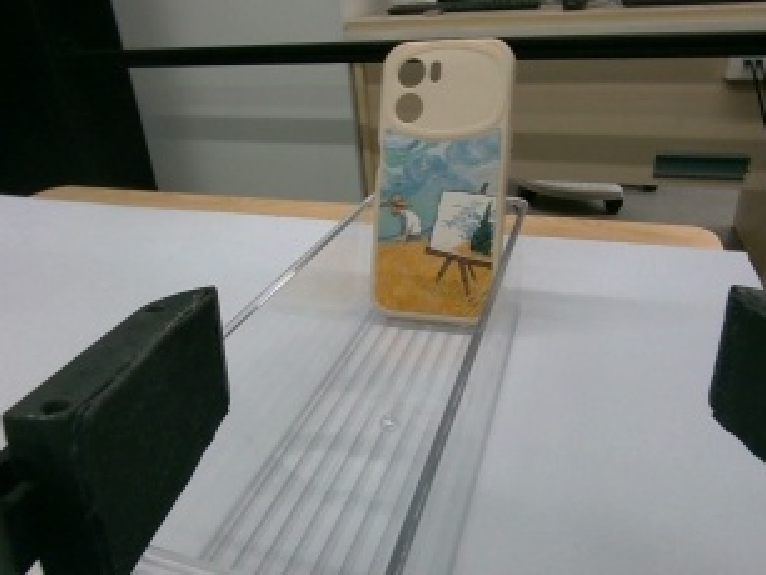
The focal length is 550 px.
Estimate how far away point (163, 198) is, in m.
0.655
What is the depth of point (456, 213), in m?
0.323
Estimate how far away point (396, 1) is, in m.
1.771
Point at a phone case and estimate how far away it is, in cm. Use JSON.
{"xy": [446, 78], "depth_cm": 32.2}
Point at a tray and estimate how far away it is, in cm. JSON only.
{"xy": [329, 491], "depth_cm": 22.7}
